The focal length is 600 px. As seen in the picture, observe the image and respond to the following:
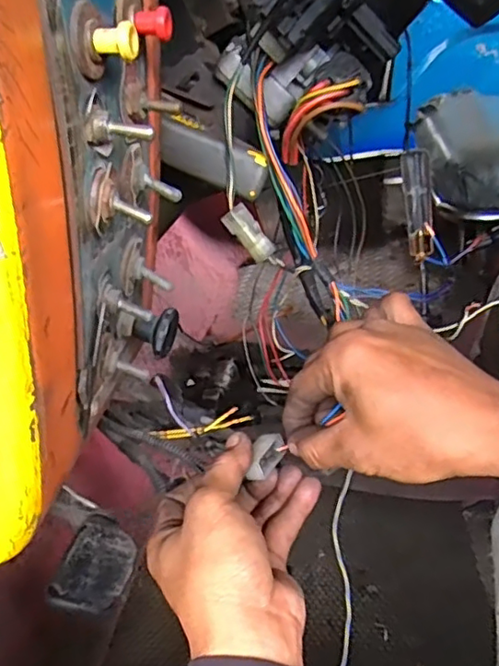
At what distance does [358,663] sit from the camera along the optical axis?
60.0 centimetres

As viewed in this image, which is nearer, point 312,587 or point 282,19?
point 282,19

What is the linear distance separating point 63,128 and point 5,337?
0.249ft

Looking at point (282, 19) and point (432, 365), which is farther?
point (282, 19)

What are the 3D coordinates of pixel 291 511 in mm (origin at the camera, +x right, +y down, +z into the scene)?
(26, 112, 370)

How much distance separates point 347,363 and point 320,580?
1.564 ft

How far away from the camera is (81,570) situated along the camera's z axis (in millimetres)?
504

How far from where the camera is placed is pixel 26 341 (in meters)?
0.204

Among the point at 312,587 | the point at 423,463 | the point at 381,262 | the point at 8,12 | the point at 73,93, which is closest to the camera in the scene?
the point at 8,12

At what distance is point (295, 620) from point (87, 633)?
457mm

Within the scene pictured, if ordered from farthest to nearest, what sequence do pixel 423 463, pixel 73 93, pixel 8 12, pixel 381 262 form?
pixel 381 262 → pixel 423 463 → pixel 73 93 → pixel 8 12

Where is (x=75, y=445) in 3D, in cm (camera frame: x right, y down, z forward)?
(-8.2, 5.3, 27.8)

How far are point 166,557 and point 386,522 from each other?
1.646ft

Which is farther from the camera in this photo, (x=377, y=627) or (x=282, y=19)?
(x=377, y=627)

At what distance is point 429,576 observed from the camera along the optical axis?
67.6 cm

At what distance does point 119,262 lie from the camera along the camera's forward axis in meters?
0.290

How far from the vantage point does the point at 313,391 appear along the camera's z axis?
0.332 meters

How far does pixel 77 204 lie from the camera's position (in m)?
0.228

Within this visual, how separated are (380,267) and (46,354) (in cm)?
143.8

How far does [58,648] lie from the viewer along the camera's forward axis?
0.630 meters

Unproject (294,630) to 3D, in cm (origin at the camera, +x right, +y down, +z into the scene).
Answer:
(2.2, 14.7, 29.1)

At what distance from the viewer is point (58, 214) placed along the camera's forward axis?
21.3cm

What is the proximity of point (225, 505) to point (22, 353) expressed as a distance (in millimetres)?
153
